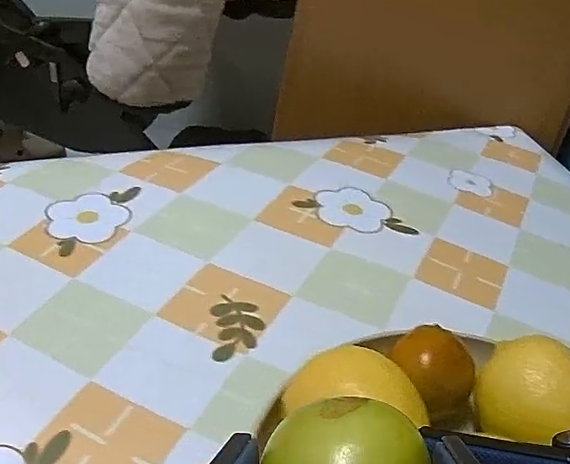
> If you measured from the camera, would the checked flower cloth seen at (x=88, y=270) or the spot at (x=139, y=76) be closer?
Of the checked flower cloth seen at (x=88, y=270) and the spot at (x=139, y=76), the one in front from the camera's view is the checked flower cloth seen at (x=88, y=270).
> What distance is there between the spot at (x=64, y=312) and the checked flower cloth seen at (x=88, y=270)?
The estimated distance from the checked flower cloth seen at (x=88, y=270) to the spot at (x=64, y=312) is 37mm.
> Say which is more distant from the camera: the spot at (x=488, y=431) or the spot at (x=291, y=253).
Between the spot at (x=488, y=431) and the spot at (x=291, y=253), the object deeper in the scene is the spot at (x=291, y=253).
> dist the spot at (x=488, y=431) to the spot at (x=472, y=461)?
Going straight from the spot at (x=488, y=431) to the spot at (x=472, y=461) covers 150mm.
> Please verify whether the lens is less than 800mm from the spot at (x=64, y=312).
yes
